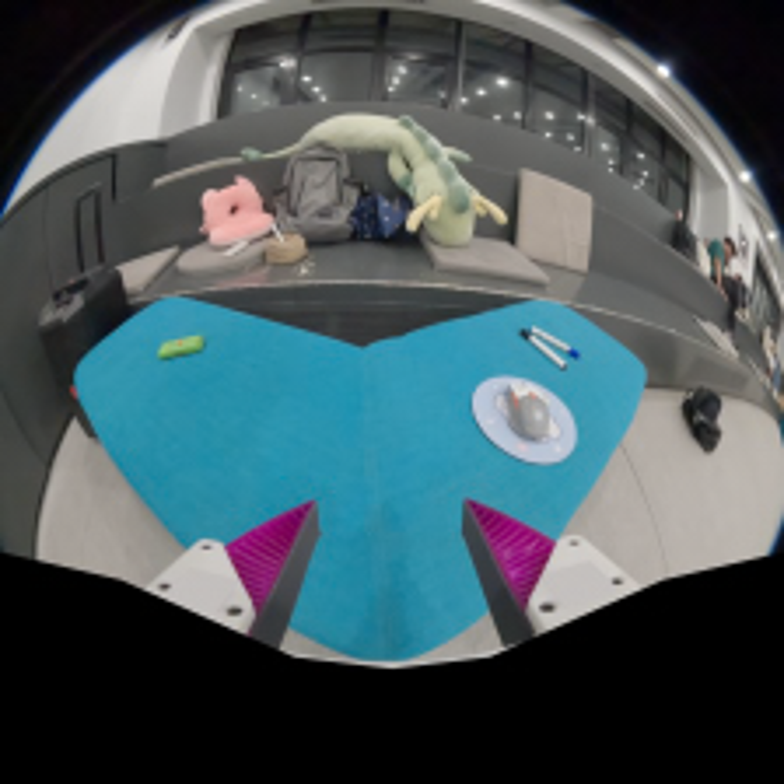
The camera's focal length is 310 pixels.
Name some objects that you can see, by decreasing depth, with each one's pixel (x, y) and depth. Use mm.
gray cushion: [554, 218]; 1169 mm
gray cushion: [481, 253]; 1091 mm
dark blue bag: [376, 218]; 1083 mm
pink plush pillow: [232, 215]; 1011 mm
gray backpack: [316, 197]; 986 mm
green dragon plush toy: [446, 204]; 932 mm
brown pouch: [292, 246]; 920 mm
gray cushion: [204, 260]; 882 mm
green eraser: [176, 348]; 526 mm
light blue plate: [488, 407]; 496 mm
gray computer mouse: [526, 411]; 460 mm

